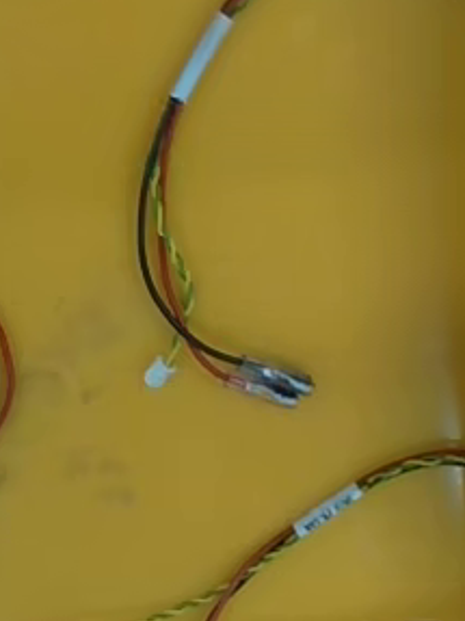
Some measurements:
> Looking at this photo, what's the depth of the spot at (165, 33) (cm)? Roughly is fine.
21 cm
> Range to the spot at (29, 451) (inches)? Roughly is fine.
10 in
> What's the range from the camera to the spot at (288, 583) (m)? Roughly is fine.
0.28 m
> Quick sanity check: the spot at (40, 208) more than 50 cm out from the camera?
no
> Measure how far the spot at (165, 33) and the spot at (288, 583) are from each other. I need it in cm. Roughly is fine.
17 cm
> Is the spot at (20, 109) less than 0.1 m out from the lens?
no
